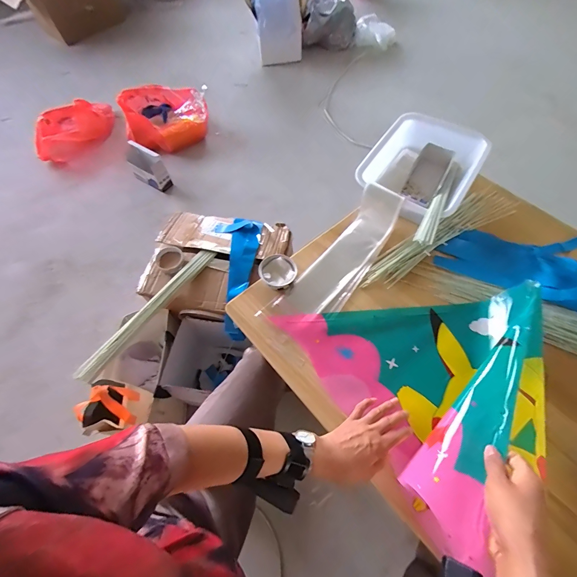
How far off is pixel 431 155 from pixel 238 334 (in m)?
0.75

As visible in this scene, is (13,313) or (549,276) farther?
(13,313)

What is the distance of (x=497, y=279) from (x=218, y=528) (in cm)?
76.3

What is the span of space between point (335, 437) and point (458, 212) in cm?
63.2

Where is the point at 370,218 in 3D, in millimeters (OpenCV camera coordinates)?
(213, -180, 819)

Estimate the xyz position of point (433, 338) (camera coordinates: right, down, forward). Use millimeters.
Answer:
(302, 104, 660)

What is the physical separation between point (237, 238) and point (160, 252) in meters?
0.24

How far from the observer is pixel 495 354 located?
0.53 m

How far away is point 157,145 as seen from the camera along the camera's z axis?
184.9 cm

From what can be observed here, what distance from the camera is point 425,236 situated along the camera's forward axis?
0.64 metres

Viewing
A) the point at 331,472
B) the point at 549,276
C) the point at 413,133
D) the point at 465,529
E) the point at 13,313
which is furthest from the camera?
the point at 13,313

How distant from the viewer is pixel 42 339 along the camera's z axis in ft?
4.19

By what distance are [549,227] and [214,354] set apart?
1.15 metres

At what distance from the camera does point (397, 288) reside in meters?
0.71

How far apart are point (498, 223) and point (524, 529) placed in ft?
2.24

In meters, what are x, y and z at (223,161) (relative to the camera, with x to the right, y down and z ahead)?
(-0.353, -0.685, 1.710)

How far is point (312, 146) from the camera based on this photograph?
5.581ft

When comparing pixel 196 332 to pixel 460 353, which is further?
pixel 196 332

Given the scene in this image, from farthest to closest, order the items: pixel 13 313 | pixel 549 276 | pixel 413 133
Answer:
pixel 13 313 → pixel 413 133 → pixel 549 276

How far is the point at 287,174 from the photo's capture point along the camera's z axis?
1.72 m

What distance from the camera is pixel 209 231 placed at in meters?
1.08

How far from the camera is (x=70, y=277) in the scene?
1.40 m
